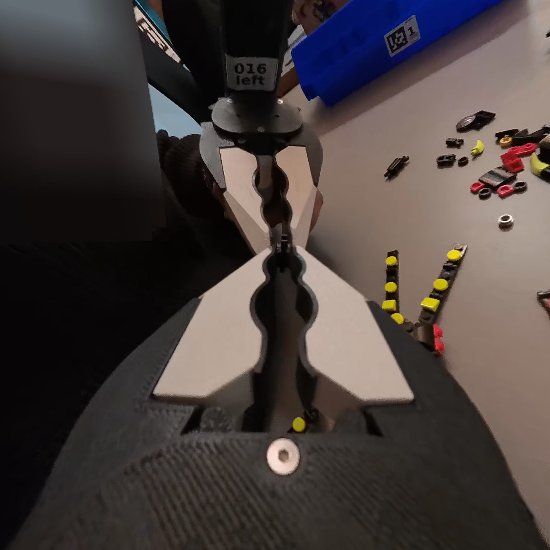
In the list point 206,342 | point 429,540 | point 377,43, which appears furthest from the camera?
point 377,43

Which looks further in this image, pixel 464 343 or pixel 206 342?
pixel 464 343

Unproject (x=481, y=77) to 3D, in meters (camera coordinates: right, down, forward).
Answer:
(0.213, -0.204, 0.264)

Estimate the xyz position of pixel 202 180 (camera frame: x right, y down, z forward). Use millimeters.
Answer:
(-85, -112, 319)

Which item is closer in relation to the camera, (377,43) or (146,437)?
(146,437)

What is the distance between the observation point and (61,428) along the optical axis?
165 millimetres

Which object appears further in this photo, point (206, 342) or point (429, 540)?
point (206, 342)

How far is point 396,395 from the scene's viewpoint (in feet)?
0.209

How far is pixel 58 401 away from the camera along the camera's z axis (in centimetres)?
16.8

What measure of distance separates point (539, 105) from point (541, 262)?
15.3 cm

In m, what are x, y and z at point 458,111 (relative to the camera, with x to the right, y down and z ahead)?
(0.185, -0.163, 0.257)

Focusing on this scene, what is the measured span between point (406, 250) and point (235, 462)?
0.668 ft

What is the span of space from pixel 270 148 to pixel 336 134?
8.78 inches

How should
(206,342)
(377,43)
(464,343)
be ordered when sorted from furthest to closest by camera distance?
(377,43), (464,343), (206,342)

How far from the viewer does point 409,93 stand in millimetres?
329

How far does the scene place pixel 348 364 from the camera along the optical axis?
7.1 centimetres

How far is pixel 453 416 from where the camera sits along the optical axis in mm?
59

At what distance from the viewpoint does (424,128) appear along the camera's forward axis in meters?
0.276

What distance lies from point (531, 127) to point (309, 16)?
40.8 cm

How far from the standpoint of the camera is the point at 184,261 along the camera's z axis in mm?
280

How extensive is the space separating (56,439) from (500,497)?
21.0 cm

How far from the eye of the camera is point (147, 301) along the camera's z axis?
23.4cm

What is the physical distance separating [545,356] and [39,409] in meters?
0.275
